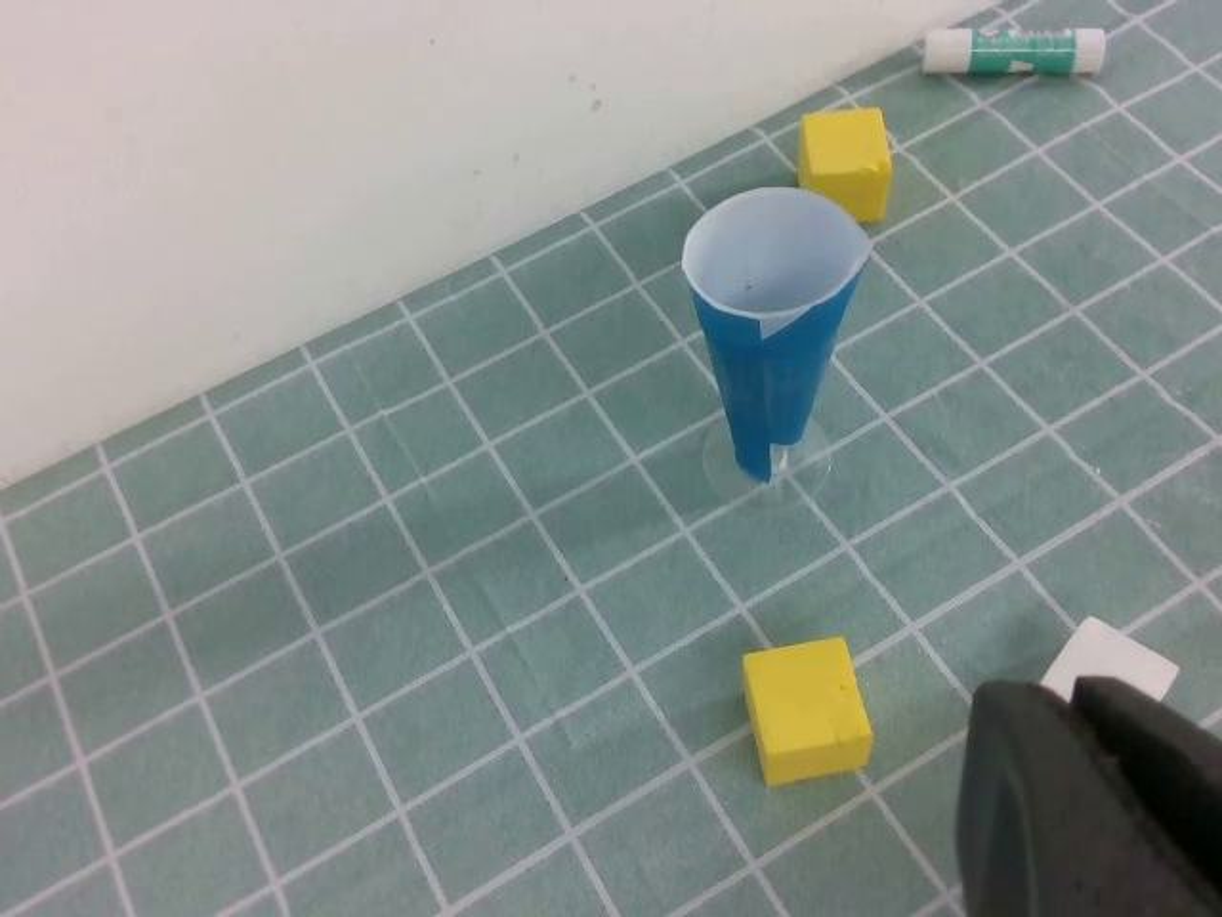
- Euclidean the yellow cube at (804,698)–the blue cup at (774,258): 15.1cm
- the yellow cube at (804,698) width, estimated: 3.7cm
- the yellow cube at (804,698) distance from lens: 39.8cm
